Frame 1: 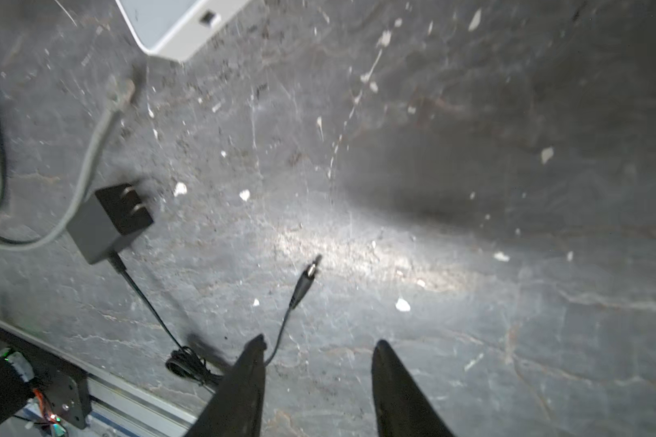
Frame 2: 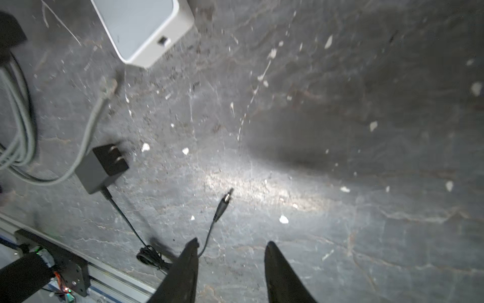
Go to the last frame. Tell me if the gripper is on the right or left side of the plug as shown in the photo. right
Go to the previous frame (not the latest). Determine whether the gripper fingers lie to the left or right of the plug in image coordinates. right
